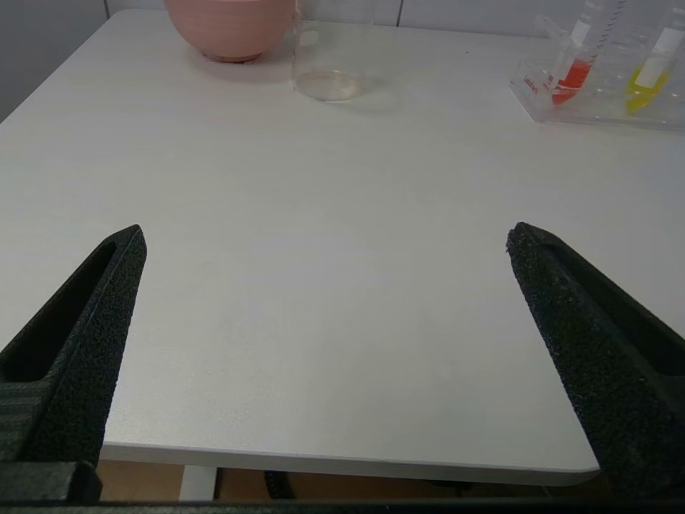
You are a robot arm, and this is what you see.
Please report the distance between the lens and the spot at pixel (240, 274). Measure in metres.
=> The camera is 0.281 m from the spot at pixel (240, 274).
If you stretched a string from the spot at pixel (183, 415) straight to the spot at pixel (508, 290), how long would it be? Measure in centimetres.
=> Roughly 20.6 cm.
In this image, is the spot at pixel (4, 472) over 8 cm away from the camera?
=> no
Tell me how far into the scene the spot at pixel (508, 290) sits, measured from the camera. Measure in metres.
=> Its depth is about 0.299 m.
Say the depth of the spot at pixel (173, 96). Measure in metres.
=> Roughly 0.427 m.
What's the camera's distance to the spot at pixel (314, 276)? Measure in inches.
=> Close to 11.3 in.
